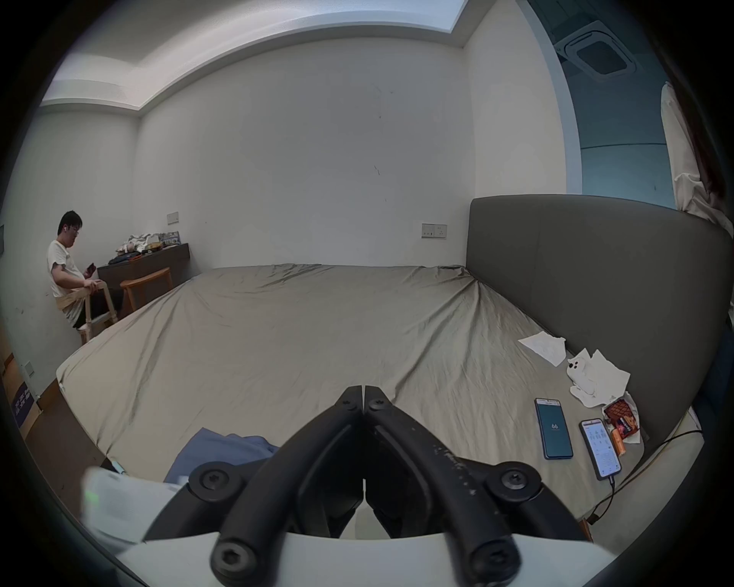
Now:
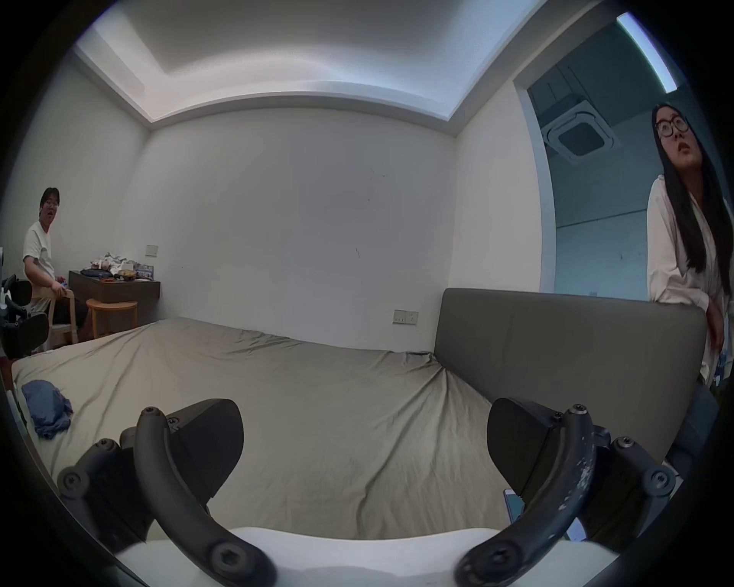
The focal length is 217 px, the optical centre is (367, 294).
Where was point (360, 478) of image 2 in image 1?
[390, 379]
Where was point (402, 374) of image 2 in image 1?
[434, 285]
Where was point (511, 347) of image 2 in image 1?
[541, 252]
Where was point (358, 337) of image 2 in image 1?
[388, 255]
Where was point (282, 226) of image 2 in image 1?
[296, 159]
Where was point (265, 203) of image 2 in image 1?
[274, 142]
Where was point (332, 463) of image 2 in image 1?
[363, 367]
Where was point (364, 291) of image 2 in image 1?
[389, 207]
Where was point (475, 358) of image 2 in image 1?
[506, 266]
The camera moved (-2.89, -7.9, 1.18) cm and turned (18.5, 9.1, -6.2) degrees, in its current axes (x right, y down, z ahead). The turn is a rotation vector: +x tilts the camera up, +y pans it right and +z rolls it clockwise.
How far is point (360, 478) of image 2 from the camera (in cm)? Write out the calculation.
In image 1: (390, 379)
Lens distortion: too large to triangulate
Estimated depth: about 38.2 cm
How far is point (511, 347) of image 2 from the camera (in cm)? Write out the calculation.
In image 1: (541, 252)
Lens distortion: too large to triangulate
Estimated depth: about 73.1 cm
